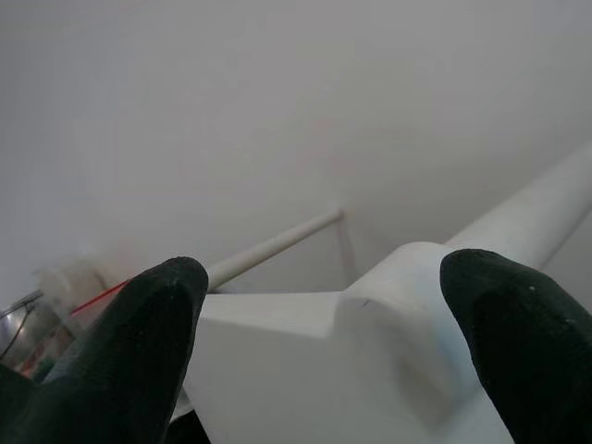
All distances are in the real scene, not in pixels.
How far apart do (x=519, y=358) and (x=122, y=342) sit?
0.07 meters

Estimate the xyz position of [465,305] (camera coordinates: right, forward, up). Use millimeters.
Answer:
(38, 86, -19)

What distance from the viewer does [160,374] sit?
71 mm

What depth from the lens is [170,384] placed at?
0.07m

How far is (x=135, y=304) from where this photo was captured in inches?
2.81

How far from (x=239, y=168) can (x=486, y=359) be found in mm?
818

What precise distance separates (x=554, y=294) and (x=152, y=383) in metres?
0.07

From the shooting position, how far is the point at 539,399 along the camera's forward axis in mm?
66

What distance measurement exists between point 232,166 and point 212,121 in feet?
0.37

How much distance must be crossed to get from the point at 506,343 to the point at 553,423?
0.048 ft

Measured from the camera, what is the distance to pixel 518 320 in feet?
0.23

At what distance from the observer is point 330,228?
0.81 meters

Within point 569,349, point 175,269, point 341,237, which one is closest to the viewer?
point 569,349

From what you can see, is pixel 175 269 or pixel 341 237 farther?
pixel 341 237

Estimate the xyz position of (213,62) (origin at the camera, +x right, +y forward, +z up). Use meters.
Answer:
(-0.189, 0.816, 0.347)

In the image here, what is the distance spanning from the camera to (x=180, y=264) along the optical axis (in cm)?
9.2

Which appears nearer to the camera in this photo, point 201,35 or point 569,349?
point 569,349

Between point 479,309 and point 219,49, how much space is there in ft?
2.77

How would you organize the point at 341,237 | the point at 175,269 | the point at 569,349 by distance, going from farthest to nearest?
1. the point at 341,237
2. the point at 175,269
3. the point at 569,349

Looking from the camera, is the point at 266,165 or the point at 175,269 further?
the point at 266,165

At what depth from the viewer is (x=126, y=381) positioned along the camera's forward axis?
63 mm

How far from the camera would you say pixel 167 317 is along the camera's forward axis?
0.247 ft

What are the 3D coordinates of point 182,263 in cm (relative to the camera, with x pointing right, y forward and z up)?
(-2.9, 9.2, -1.0)
